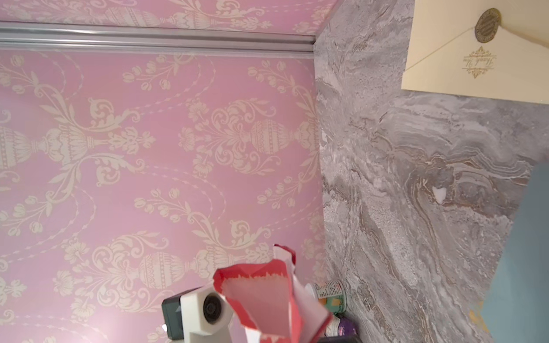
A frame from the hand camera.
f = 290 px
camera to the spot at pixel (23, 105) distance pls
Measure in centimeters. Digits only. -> 64.0
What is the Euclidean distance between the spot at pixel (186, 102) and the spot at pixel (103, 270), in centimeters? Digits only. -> 39.9
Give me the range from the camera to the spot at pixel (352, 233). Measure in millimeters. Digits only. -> 542
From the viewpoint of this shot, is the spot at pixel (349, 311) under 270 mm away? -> No.
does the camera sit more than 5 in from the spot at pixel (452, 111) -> Yes.
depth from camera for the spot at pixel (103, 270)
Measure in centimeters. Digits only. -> 65.5
